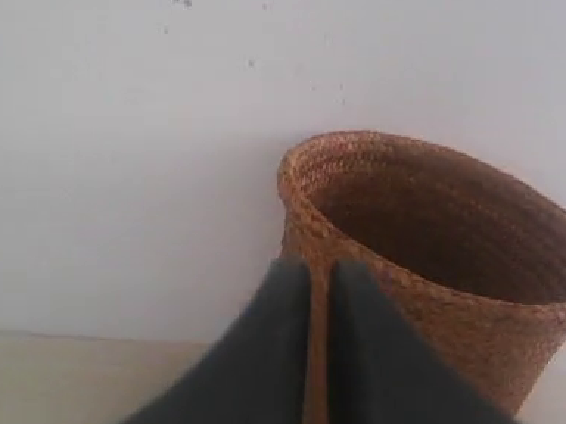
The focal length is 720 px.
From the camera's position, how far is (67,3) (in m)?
0.55

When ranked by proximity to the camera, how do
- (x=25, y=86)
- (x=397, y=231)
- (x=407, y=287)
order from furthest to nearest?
(x=397, y=231) → (x=25, y=86) → (x=407, y=287)

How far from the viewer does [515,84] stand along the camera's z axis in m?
0.63

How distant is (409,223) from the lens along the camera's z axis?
2.223 feet

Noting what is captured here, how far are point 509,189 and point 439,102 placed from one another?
3.84 inches

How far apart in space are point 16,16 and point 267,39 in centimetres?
18.7

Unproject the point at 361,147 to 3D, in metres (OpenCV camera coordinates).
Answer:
(0.069, -0.056, 0.625)

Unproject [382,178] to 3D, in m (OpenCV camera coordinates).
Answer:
(0.090, -0.030, 0.651)

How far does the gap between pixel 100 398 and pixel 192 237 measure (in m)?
0.15

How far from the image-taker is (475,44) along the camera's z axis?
60.4 cm

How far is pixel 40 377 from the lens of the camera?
629mm

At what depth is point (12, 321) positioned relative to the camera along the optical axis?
2.198 ft

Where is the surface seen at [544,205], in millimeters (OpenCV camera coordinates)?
(224, -5, 614)

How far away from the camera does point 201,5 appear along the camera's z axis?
557 millimetres

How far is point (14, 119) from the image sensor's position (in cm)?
58.3

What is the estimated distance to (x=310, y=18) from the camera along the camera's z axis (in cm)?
57.4

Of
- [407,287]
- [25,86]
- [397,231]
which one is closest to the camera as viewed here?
[407,287]

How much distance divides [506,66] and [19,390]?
48.3cm

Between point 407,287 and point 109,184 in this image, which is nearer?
point 407,287

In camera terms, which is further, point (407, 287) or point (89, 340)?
point (89, 340)

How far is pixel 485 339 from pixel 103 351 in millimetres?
364

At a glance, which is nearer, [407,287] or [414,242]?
[407,287]

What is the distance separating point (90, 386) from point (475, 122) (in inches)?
15.72
